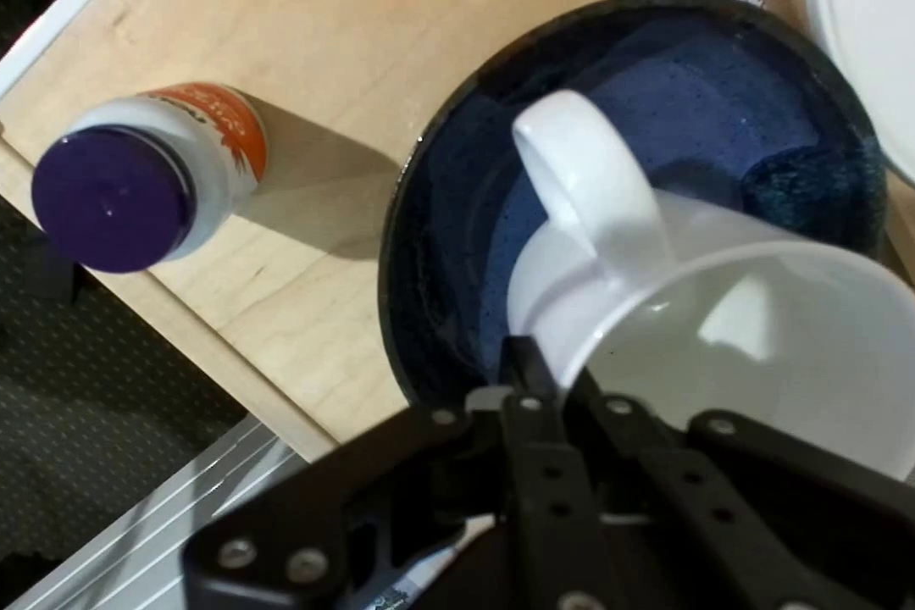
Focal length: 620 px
Question: If the image is read out row by row starting from the top, is the white mug reached before the handle?
Answer: no

Question: Would the white mug have a smaller row number than the handle in an image array where row 0 is the top?
Answer: no

Question: Which side border of the image, right or left, has more space between it and the purple cap seen at (113,197)?
Answer: right

Question: If the white mug were shoved to the left across the picture, would it head toward the edge or the middle?
Answer: the middle

Question: Which arrow key, right or left, moves a cursor on this image from the purple cap seen at (113,197) toward the white mug?
Answer: right

